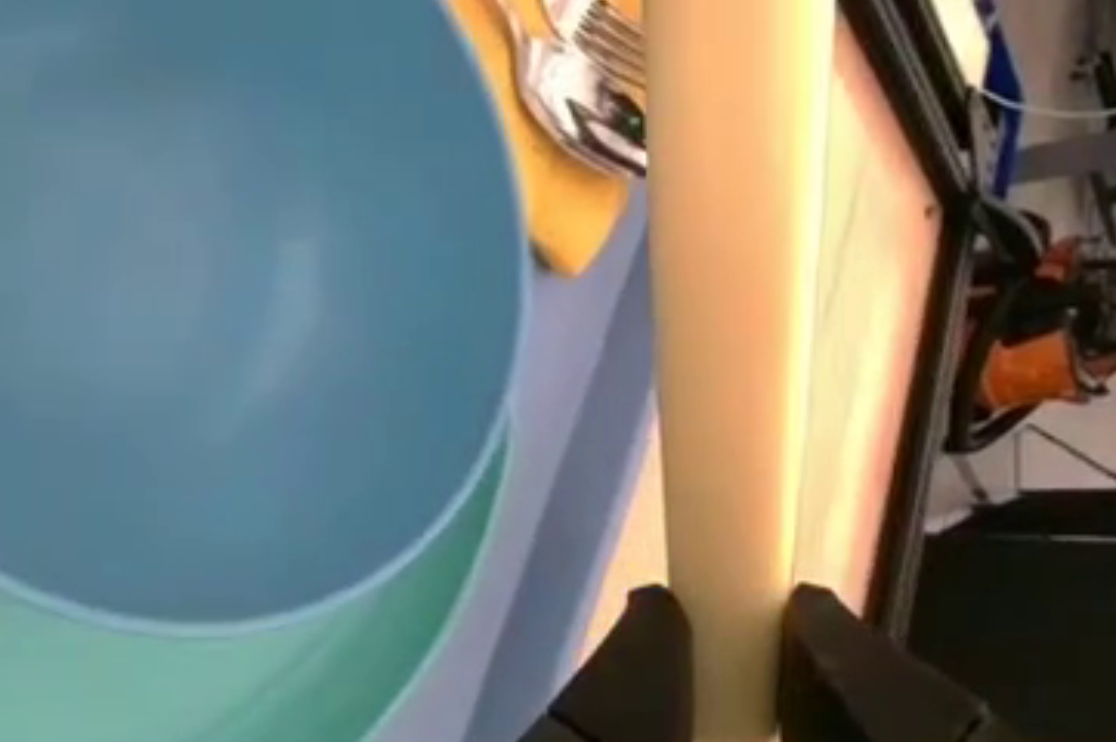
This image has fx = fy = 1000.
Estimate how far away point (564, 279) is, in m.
0.376
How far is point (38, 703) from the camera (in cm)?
21.7
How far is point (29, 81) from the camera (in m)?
0.202
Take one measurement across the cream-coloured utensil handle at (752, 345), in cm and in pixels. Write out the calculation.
Real size ≈ 1.3 cm
Endpoints: (655, 347), (807, 344)
Size in the image = √((807 − 655)² + (347 − 344)²) = 152 px
